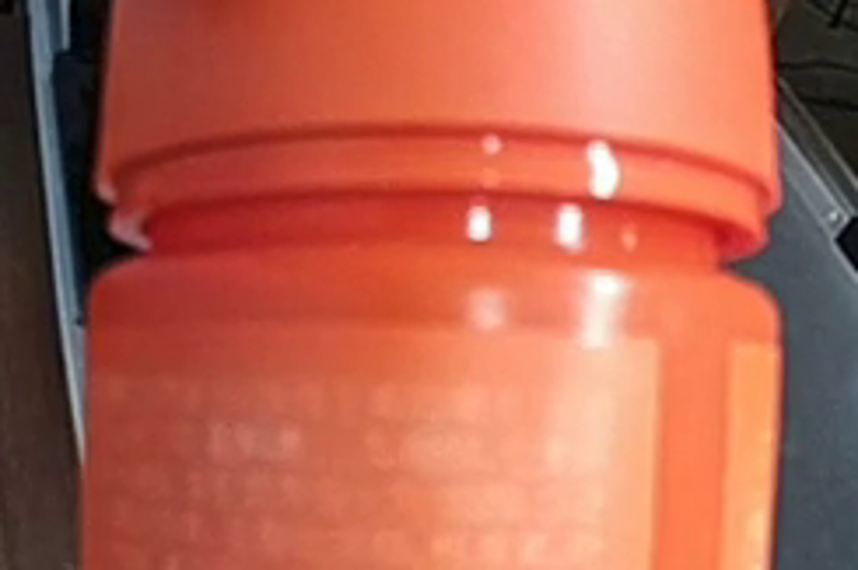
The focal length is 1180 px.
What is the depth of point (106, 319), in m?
0.075
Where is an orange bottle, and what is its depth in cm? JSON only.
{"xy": [432, 438], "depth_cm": 6.4}
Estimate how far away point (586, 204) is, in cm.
6.8
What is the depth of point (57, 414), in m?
0.452
